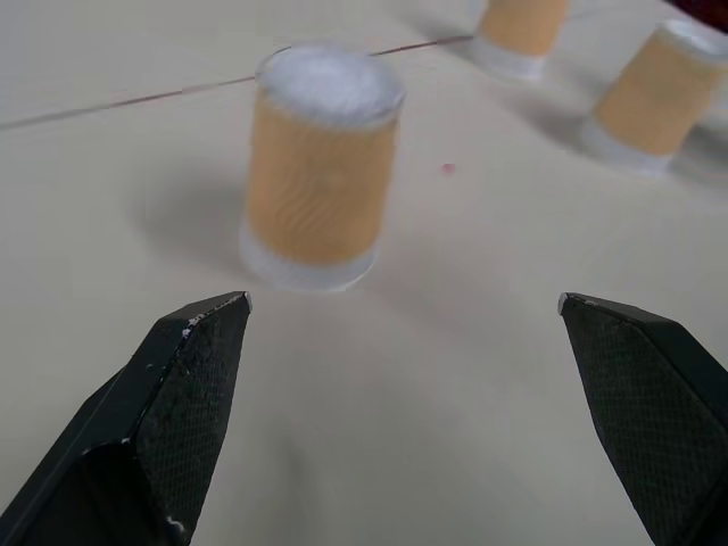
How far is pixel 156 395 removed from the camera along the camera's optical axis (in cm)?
6.1

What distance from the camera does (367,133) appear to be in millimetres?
158

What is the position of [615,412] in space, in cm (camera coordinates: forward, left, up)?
(8.0, -4.6, -2.5)

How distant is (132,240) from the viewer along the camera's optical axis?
0.668 ft

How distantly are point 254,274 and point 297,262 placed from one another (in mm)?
24

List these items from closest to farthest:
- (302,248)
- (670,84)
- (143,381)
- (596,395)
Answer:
(143,381), (596,395), (302,248), (670,84)

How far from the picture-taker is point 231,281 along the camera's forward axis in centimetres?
20.1

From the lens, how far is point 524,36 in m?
0.358

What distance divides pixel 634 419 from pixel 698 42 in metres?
0.309

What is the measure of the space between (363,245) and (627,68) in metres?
0.250

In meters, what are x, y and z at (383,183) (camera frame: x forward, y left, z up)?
(0.190, -0.008, 0.038)

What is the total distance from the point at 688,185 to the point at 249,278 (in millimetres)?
331

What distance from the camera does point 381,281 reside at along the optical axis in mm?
216

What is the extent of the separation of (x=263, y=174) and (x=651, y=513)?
15.4cm

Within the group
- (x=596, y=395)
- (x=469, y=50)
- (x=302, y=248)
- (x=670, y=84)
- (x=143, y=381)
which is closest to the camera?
(x=143, y=381)

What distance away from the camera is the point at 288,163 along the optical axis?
162 millimetres

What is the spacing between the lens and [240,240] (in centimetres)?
21.2

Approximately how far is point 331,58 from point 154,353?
0.478 feet

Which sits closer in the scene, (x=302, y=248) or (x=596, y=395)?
(x=596, y=395)

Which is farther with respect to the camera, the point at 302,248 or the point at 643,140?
the point at 643,140

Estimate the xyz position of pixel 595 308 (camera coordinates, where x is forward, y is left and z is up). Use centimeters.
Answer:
(8.9, -4.6, -0.7)

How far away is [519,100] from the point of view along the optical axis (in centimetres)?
35.8
